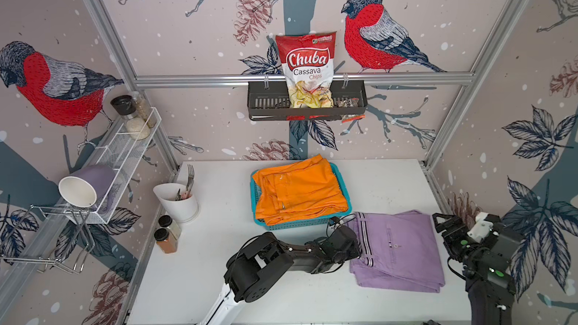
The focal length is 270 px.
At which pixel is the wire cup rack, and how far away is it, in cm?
(49, 238), 59.5 cm
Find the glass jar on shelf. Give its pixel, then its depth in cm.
(143, 109), 86.6 cm
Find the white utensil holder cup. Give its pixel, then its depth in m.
(186, 210), 0.990 m
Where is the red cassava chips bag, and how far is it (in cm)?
(307, 59), 81.5 cm
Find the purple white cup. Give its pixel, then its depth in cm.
(85, 187), 61.8 cm
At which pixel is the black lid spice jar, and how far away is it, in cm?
(125, 104), 79.5 cm
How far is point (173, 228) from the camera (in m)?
0.95
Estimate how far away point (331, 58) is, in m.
0.83
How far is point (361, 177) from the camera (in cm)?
119.3
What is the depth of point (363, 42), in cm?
89.5
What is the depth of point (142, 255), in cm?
100.6
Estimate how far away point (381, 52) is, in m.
0.92
